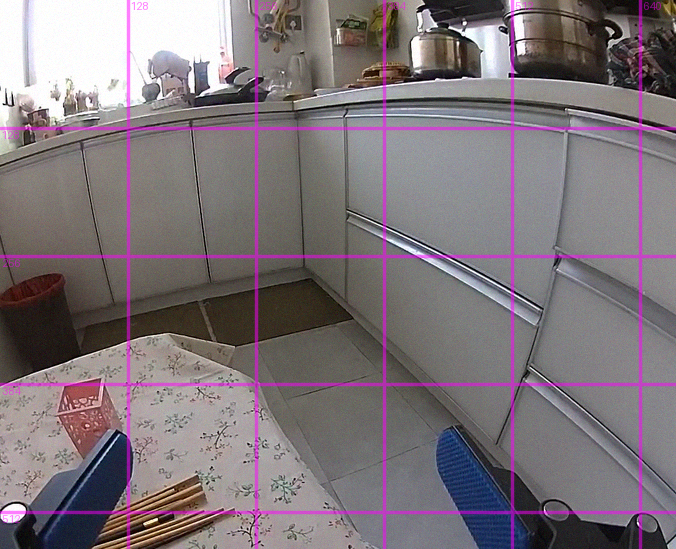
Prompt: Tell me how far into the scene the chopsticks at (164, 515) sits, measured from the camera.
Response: 360 millimetres

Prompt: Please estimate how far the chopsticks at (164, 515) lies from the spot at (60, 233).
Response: 1181 millimetres

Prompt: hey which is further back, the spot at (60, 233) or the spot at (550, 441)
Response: The spot at (60, 233)

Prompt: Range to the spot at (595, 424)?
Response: 475 millimetres

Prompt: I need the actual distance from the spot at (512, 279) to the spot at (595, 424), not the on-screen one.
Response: 295 millimetres

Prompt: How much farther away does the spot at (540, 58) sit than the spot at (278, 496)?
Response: 216 millimetres

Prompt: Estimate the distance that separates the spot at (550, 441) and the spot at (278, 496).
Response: 495 millimetres

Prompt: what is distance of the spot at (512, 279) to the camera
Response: 634 millimetres

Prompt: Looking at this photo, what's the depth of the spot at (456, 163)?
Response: 712 millimetres

